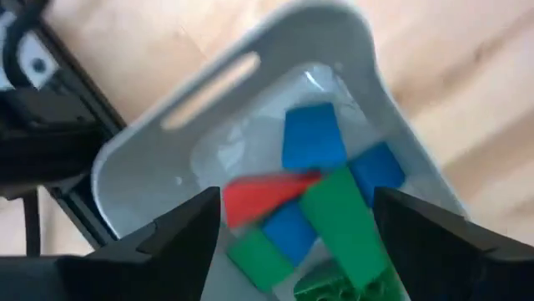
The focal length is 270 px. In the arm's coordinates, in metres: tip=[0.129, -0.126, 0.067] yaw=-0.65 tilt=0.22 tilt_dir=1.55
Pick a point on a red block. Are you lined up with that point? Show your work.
Red block: pixel (254, 195)
Going straight down, the gripper lands at: (298, 172)
Gap right in the image ≈ -0.027 m
Gap up in the image ≈ -0.018 m
Image right, in the arm's axes = (cos(yaw), sin(yaw)) = (cos(-0.65), sin(-0.65)) = (0.796, -0.605)
Image up, in the arm's axes = (-sin(yaw), cos(yaw)) = (0.605, 0.796)
Move = gap right · image right + gap up · image up = -0.027 · (0.796, -0.605) + (-0.018) · (0.605, 0.796) = (-0.032, 0.002) m
Target = tip + move = (0.129, -0.126) + (-0.032, 0.002) = (0.097, -0.124) m
Length of the move = √((-0.032)² + 0.002²) = 0.032 m
Lined up (within 0.02 m)? 0.032 ≥ 0.02, so no
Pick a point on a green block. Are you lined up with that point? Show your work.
Green block: pixel (262, 262)
Going straight down, the gripper lands at: (298, 172)
Gap right in the image ≈ -0.023 m
Gap up in the image ≈ -0.064 m
Image right, in the arm's axes = (cos(yaw), sin(yaw)) = (cos(-0.65), sin(-0.65)) = (0.796, -0.605)
Image up, in the arm's axes = (-sin(yaw), cos(yaw)) = (0.605, 0.796)
Move = gap right · image right + gap up · image up = -0.023 · (0.796, -0.605) + (-0.064) · (0.605, 0.796) = (-0.057, -0.037) m
Target = tip + move = (0.129, -0.126) + (-0.057, -0.037) = (0.072, -0.163) m
Length of the move = √((-0.057)² + (-0.037)²) = 0.068 m
Lined up (within 0.02 m)? 0.068 ≥ 0.02, so no
